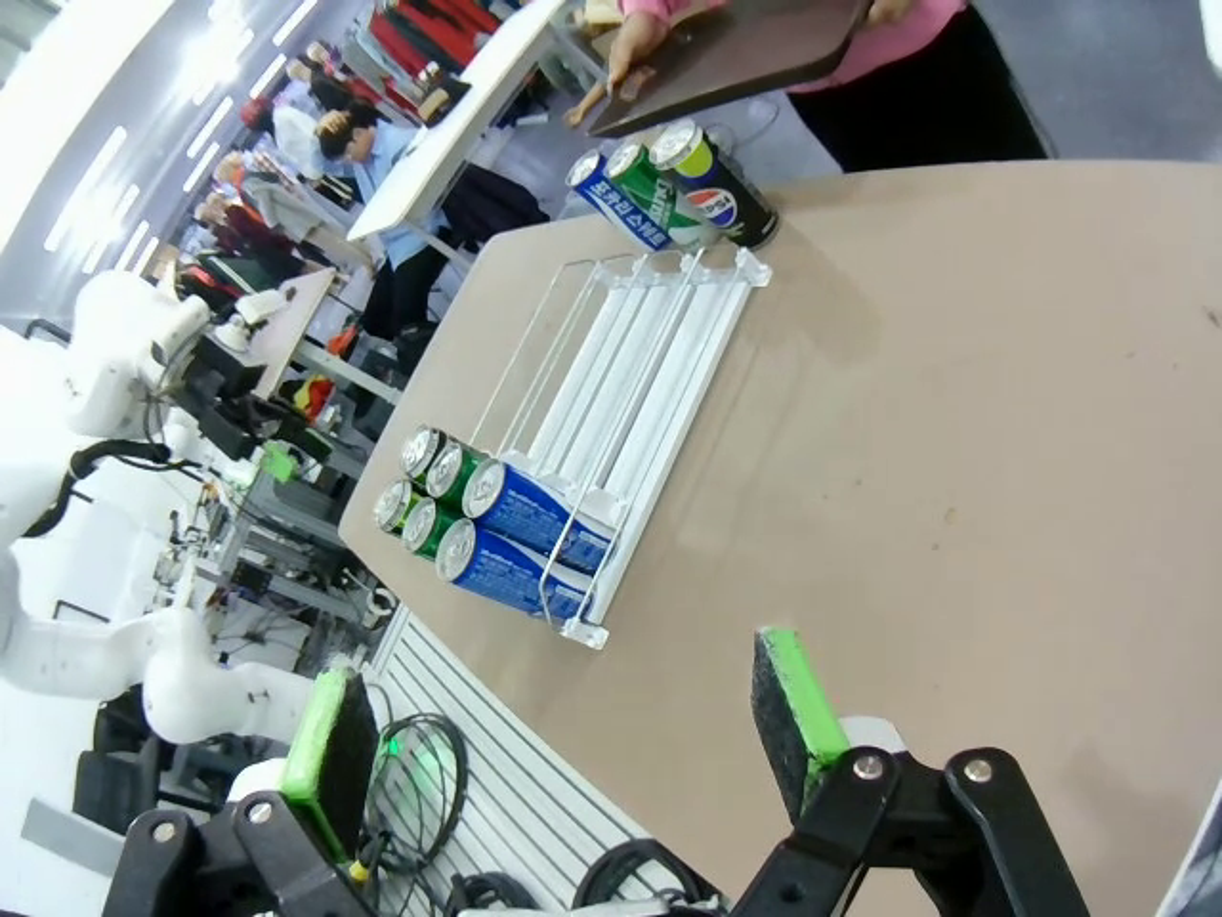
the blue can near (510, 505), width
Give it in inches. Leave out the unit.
1.9
